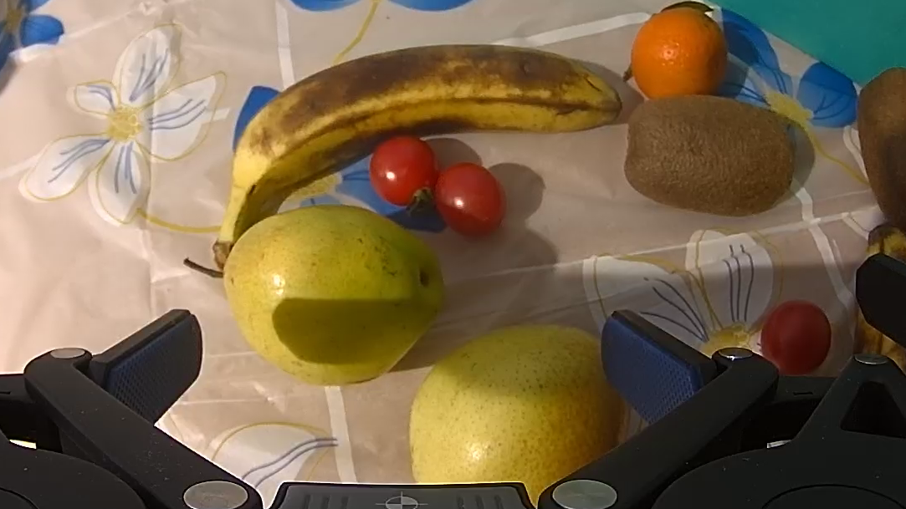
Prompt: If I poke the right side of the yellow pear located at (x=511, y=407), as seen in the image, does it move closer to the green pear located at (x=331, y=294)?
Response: yes

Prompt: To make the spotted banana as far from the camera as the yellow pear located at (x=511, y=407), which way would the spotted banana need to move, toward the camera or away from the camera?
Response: toward the camera

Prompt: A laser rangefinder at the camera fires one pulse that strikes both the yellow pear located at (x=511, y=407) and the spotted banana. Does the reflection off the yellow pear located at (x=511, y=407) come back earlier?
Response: yes

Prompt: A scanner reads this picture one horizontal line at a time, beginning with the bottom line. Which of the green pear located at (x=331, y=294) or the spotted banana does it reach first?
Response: the green pear

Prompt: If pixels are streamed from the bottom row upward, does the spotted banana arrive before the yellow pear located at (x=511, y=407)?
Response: no

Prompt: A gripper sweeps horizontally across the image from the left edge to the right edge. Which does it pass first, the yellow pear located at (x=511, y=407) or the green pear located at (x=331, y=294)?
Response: the green pear

